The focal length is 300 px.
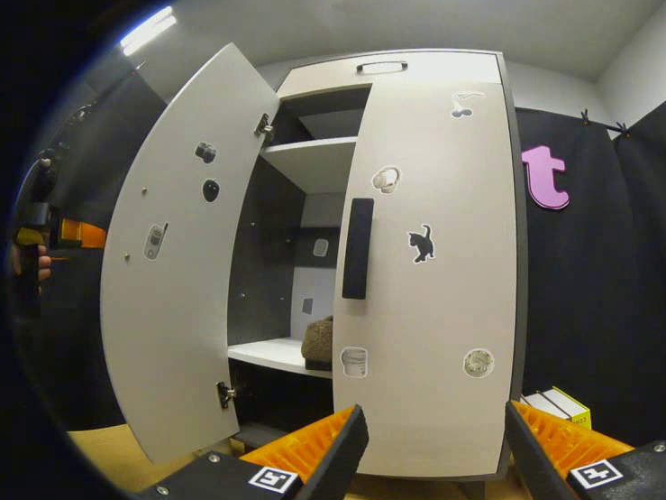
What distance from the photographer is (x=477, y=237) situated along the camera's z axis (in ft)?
1.201

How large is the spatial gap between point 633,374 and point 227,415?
116.0cm

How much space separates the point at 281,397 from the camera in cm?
67.0

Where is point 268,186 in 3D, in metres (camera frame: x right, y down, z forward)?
(-0.165, -0.171, 0.676)

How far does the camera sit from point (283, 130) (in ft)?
2.205

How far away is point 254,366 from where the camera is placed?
60.6 cm

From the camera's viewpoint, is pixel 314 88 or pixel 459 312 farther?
pixel 314 88

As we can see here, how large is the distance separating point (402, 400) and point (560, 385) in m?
0.674

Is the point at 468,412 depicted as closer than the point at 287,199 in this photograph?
Yes

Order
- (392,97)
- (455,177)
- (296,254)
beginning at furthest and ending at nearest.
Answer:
1. (296,254)
2. (392,97)
3. (455,177)

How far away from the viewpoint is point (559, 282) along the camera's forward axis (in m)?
0.682

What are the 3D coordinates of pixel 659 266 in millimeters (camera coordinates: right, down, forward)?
(981, 33, 452)

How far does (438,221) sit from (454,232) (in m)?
0.030

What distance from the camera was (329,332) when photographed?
454 millimetres

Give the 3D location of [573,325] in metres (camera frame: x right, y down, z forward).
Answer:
(0.715, 0.261, 0.622)

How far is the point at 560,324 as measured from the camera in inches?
25.49

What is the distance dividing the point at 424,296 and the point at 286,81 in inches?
26.88

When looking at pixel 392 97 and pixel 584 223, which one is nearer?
pixel 392 97

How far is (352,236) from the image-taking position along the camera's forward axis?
382 millimetres

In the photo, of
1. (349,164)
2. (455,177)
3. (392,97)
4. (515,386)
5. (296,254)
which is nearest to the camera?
(515,386)

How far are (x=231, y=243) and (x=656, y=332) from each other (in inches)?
46.96

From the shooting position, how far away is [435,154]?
418 millimetres

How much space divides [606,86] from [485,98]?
2.001 metres
